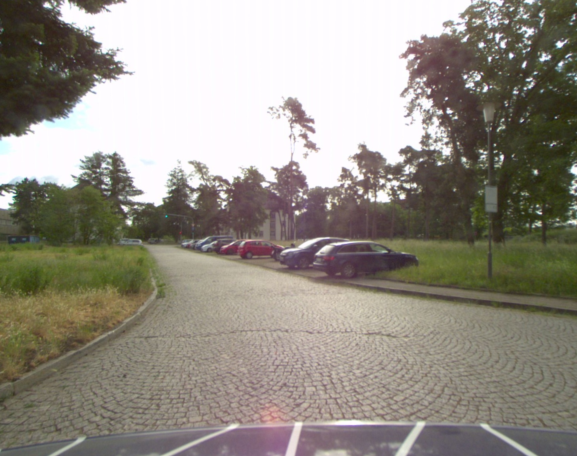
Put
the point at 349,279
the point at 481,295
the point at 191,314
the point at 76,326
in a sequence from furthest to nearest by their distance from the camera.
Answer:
the point at 349,279, the point at 481,295, the point at 191,314, the point at 76,326

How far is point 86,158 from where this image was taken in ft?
263

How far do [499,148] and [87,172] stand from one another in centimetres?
7712

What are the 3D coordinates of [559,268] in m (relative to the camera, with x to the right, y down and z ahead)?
(7.80, 1.18, 10.11)

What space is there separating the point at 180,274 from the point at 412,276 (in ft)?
34.0

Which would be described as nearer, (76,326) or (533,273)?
(76,326)

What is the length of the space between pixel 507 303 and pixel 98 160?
286 feet

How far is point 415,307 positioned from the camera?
845 cm

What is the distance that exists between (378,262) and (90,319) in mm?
10684

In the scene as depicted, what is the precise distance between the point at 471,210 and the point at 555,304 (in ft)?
98.0

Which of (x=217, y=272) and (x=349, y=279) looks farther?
(x=217, y=272)

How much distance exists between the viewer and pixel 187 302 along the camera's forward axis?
32.1ft

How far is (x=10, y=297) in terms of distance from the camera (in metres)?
8.44

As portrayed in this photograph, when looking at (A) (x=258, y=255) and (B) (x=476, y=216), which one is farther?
(B) (x=476, y=216)

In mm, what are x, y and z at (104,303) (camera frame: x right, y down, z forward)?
(-3931, 1637, 7849)

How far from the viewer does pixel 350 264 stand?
14481mm

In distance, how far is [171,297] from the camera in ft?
35.0

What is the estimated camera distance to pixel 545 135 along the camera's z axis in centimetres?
2274

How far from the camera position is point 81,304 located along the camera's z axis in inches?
315

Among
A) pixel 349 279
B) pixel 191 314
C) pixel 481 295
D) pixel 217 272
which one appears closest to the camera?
pixel 191 314

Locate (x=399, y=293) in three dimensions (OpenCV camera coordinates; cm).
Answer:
(326, 195, 1045)

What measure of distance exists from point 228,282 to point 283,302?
5097 mm

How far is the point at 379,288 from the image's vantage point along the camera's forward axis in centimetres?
1163
